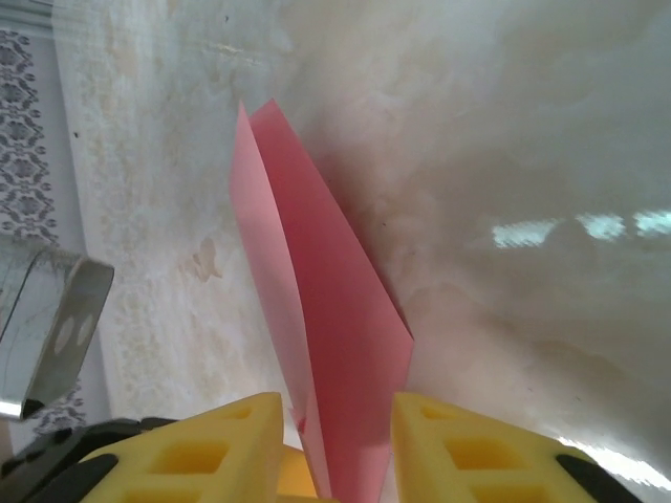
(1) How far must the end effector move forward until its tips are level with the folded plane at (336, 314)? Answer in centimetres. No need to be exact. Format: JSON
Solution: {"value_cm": 4}
